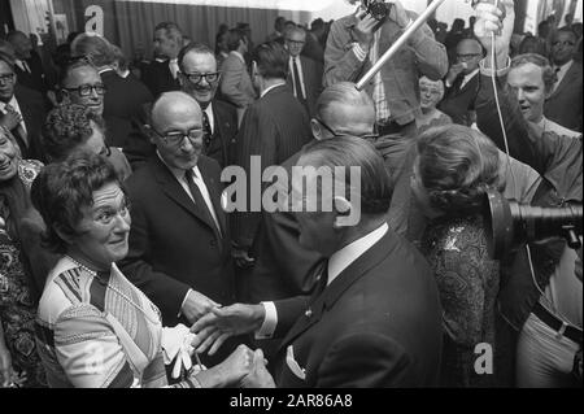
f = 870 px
The estimated depth of the camera with lens @ (528,223) from the camera is 2.46 meters.
The camera sees the man wearing eyeglasses @ (181,219) at a depth of 3.08 meters.
